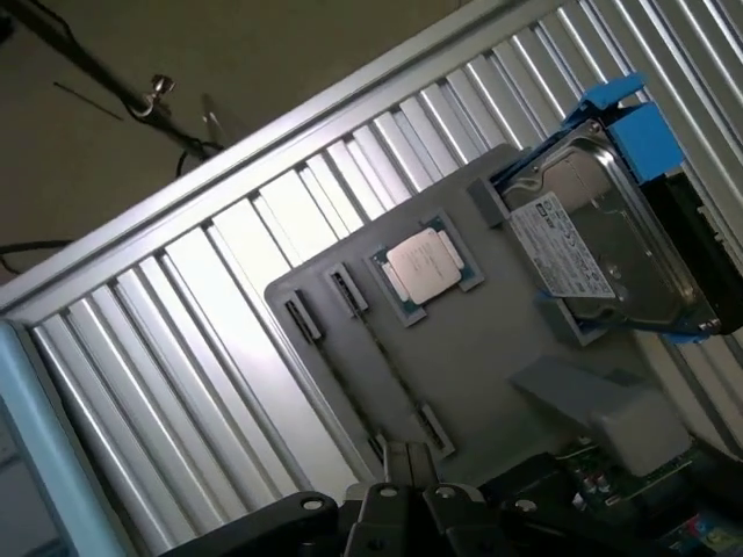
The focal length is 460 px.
Q: Would the square silver processor chip go between two walls 0.079 meters apart?
A: yes
Q: Give me the depth of the blue bracket. Answer in meters.
A: 0.170
